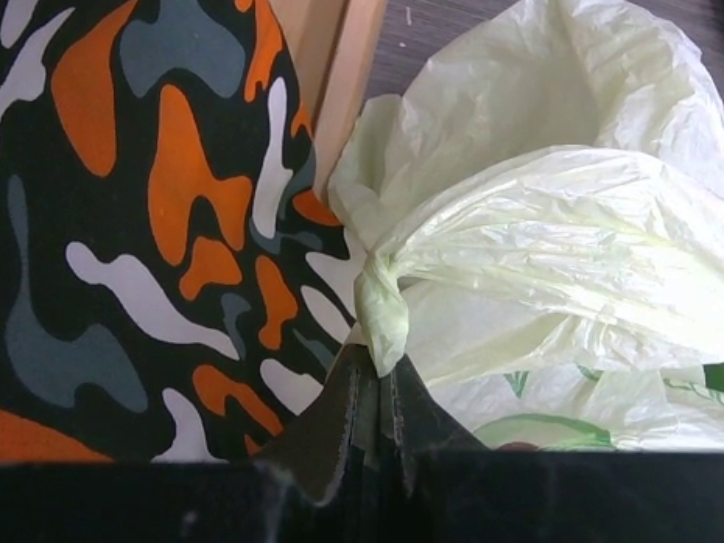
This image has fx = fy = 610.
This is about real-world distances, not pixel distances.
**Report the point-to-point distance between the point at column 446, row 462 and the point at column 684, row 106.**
Approx. 16.8 cm.

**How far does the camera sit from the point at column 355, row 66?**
Approx. 28.9 cm.

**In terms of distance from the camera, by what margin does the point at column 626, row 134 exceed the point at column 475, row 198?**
Approx. 2.3 cm.

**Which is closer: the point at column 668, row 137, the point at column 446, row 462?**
The point at column 446, row 462.

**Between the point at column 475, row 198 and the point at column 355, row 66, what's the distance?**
Approx. 17.1 cm.

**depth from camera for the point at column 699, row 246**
Approx. 15.5 cm.

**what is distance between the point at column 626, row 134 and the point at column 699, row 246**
Approx. 3.6 cm.

